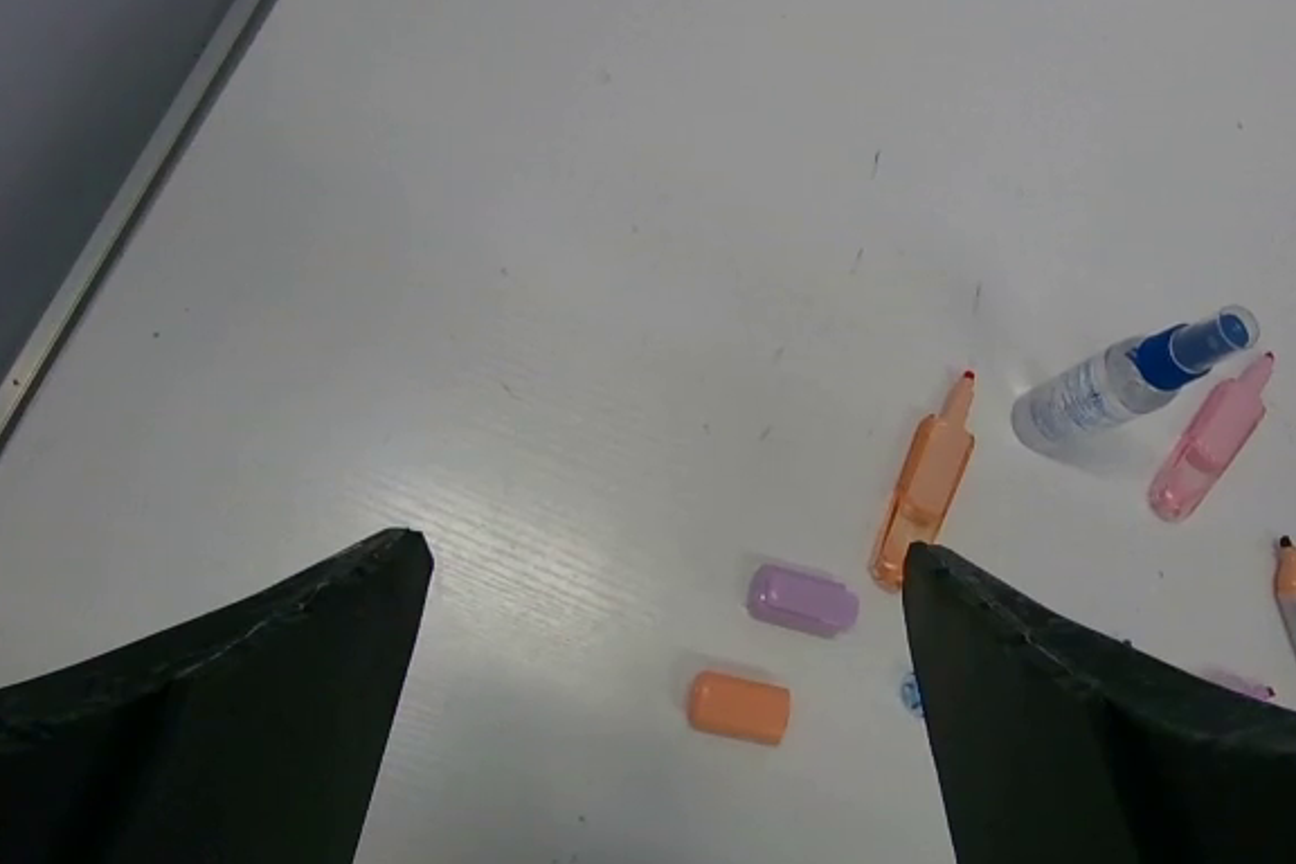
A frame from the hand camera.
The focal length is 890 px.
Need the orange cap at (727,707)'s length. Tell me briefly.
0.041 m.
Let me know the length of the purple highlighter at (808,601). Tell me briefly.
Around 0.048 m, longest side.
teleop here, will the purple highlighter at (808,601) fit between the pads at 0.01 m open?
No
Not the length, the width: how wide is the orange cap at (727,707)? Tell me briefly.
Around 0.023 m across.
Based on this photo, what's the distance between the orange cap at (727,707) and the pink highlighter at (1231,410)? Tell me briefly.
~0.296 m
